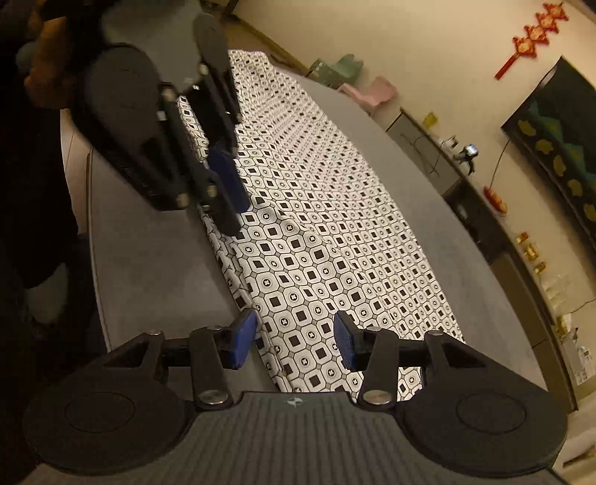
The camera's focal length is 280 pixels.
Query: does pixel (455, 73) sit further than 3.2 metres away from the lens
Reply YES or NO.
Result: NO.
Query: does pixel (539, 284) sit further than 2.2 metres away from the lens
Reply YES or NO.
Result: NO.
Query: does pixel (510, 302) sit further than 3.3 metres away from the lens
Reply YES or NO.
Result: NO.
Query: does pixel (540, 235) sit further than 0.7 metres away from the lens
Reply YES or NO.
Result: YES.
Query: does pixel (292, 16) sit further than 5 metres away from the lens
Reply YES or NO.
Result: NO.
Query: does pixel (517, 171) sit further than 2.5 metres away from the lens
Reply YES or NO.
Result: NO.
